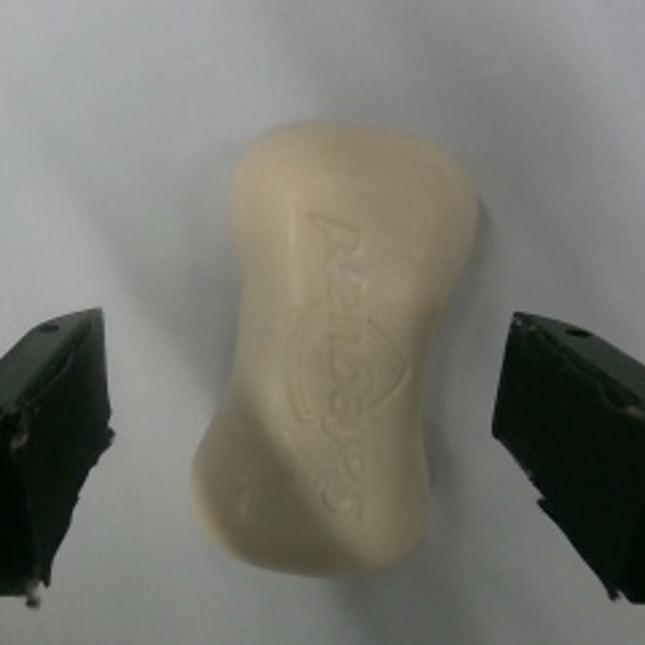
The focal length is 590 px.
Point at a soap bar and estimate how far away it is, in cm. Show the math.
Position in the image: (353, 208)
Edge pixels: (293, 570), (366, 130)
Apparent size = sqrt((366 - 293)^2 + (570 - 130)^2) = 446 px
True size ≈ 8.9 cm
Depth = focal length * true size / apparent size = 590 * 8.9 / 446 = 11.8 cm
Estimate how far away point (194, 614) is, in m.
0.15
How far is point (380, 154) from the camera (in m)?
0.11
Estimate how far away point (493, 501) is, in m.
0.15
